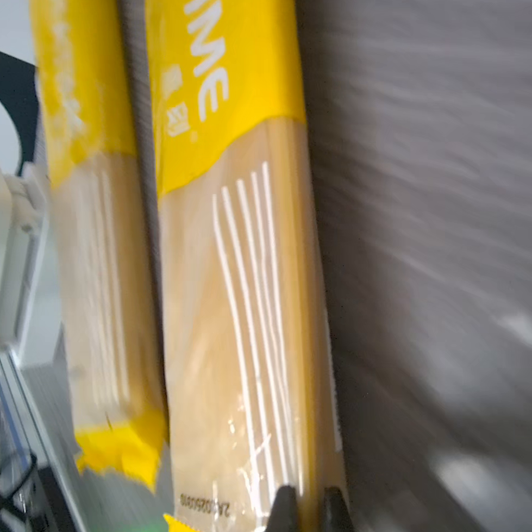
What is the projected distance from the fingertips to the bag @ column 85, row 102 along the approach direction?
A: 73.0 cm
B: 15.9 cm
C: 156.4 cm
D: 34.1 cm
Answer:
B
Which way should you move, and how far in each direction, so you point directly at the bag @ column 85, row 102?
A: right: 12.2 cm, then up: 8.7 cm
B: left: 12.2 cm, then down: 8.7 cm
C: left: 12.2 cm, then up: 8.7 cm
D: right: 12.2 cm, then down: 8.7 cm
Answer:
C
